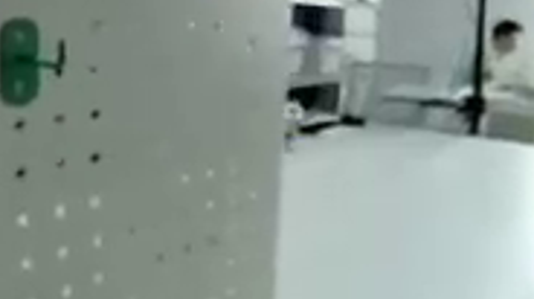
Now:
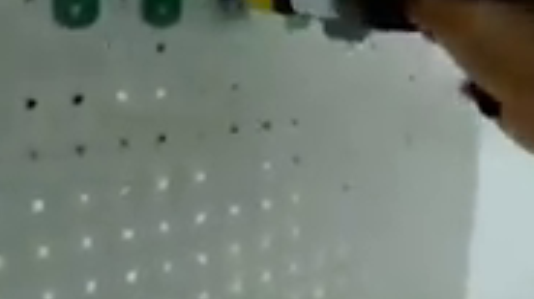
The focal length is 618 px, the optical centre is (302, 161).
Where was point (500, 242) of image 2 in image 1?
[324, 283]
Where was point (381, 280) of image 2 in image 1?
out of view
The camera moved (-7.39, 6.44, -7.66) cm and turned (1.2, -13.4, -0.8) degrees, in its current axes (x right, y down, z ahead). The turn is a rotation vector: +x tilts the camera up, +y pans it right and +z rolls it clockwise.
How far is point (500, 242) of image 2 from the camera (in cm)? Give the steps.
In image 1: (324, 283)
Lens distortion: too large to triangulate
Estimated depth ≈ 85.7 cm
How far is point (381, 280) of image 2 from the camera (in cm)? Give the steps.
In image 1: out of view, so can't triangulate
Estimated depth ≈ 50.8 cm
